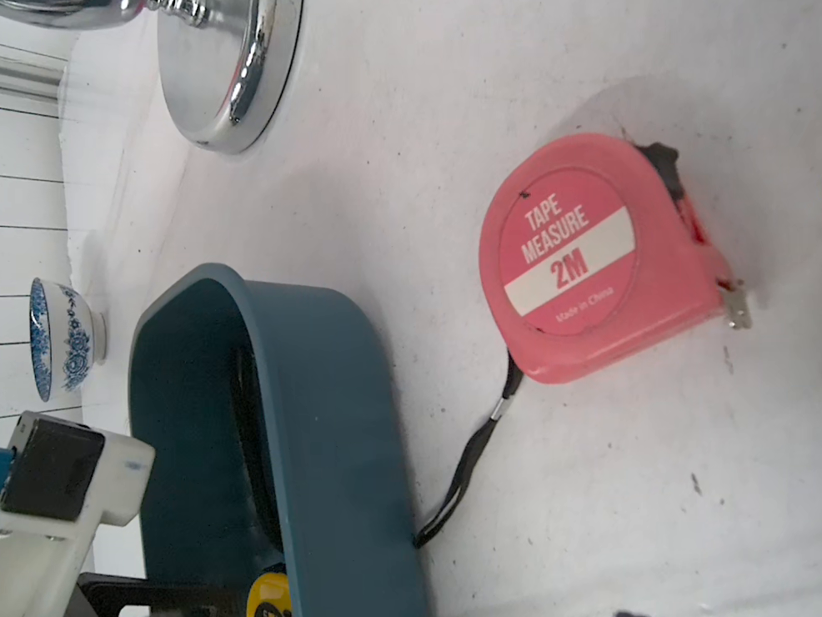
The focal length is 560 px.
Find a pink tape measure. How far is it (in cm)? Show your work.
Location: (608, 273)
Edges: (567, 138), (633, 353)
Span in the image = sqrt((633 - 567)^2 + (353 - 138)^2) = 225 px
Actual span ≈ 5.5 cm
Depth = focal length * actual span / span in the image = 560 * 5.5 / 225 = 13.7 cm
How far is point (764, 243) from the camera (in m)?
0.133
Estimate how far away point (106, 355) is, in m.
0.600
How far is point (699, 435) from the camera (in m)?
0.146
